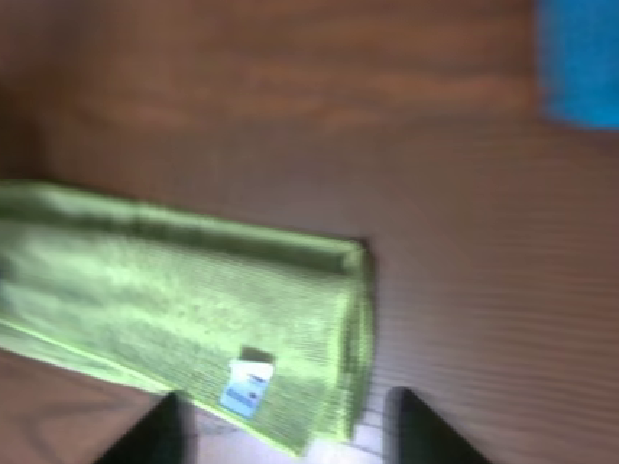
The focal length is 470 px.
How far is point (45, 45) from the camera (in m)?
0.312
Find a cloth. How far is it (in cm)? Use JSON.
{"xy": [145, 292], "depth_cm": 29.0}
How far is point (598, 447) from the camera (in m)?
0.214
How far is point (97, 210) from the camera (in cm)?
30.8
